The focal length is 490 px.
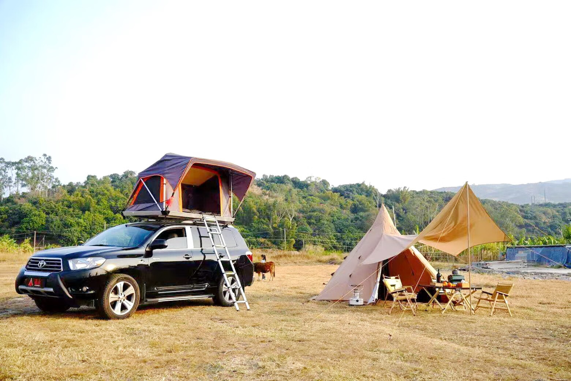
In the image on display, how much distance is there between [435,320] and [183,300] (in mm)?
5857

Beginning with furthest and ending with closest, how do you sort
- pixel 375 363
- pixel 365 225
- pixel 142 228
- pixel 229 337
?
1. pixel 365 225
2. pixel 142 228
3. pixel 229 337
4. pixel 375 363

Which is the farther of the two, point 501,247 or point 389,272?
point 501,247

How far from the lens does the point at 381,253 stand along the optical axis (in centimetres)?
1163

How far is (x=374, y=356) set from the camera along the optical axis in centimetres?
641

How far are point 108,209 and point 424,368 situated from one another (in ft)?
127

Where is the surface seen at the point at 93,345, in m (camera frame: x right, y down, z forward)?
(-2.57, 2.08, 6.59)

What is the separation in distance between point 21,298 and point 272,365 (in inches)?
326

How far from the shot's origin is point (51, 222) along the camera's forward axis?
3797 centimetres

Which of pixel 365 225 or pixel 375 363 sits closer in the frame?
pixel 375 363

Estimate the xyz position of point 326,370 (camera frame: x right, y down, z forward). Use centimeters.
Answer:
(47, 207, 562)

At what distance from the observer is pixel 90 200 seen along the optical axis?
4188cm

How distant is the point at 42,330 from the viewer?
741 centimetres

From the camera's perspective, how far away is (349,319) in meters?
9.69

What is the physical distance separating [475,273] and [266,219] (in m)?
28.2

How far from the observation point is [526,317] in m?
10.2

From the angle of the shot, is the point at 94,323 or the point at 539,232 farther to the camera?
the point at 539,232

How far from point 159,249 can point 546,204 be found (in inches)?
2882

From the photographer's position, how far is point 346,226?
47.2 metres

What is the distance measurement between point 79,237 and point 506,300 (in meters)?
31.9

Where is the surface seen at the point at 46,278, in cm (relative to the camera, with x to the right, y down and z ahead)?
(-407, 150, 835)

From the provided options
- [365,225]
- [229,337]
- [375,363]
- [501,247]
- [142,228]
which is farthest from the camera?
[365,225]

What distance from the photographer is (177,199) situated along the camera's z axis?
10945 mm
